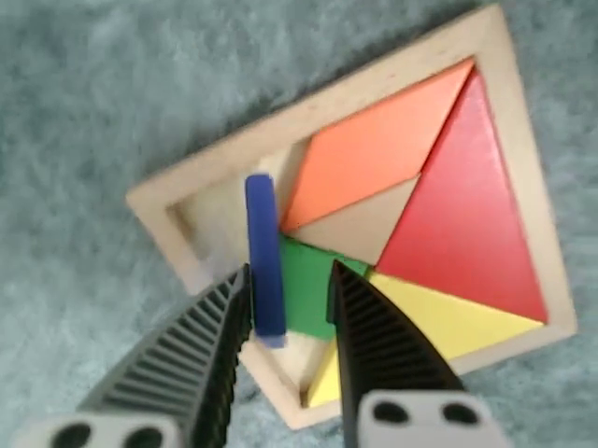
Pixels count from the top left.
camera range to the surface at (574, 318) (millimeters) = 170
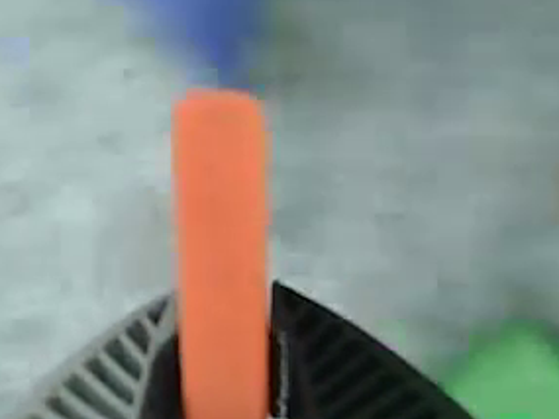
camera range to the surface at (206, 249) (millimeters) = 100
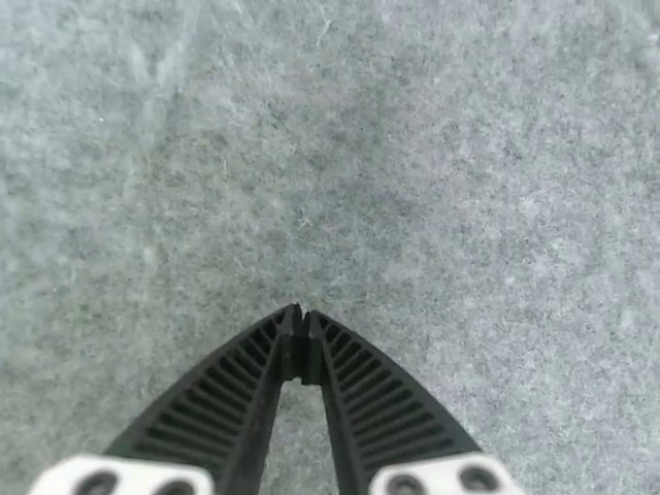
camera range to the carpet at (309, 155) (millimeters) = 152
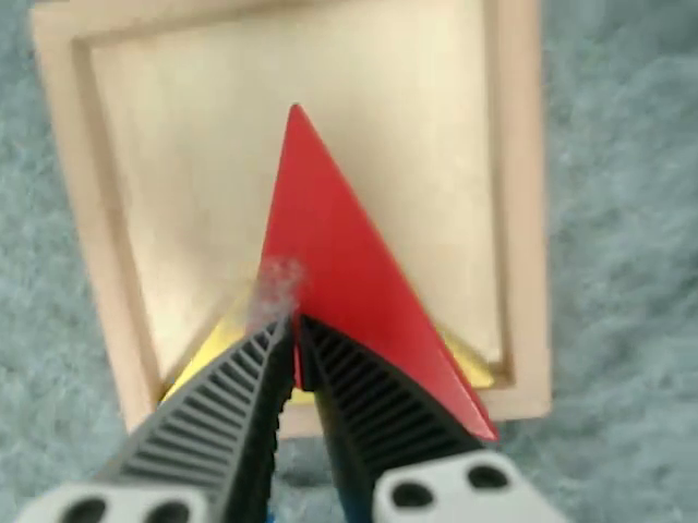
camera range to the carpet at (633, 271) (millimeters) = 122
